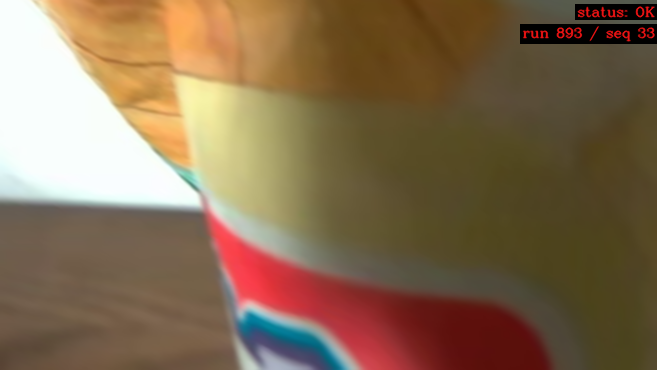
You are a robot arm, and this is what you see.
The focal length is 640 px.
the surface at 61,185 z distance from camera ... 39.5 centimetres
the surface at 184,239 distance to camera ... 36.1 centimetres
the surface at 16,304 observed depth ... 38.1 centimetres
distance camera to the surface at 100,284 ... 36.6 centimetres
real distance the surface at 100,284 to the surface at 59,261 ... 3.8 centimetres
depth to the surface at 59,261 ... 38.7 centimetres
